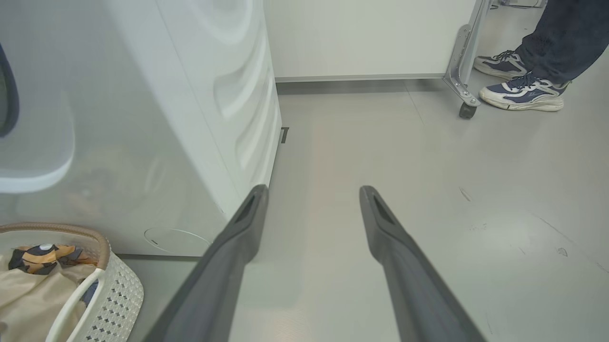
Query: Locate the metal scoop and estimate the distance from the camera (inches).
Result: Not in frame.
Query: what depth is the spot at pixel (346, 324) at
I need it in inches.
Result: 14 in.
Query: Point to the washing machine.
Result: (228, 95)
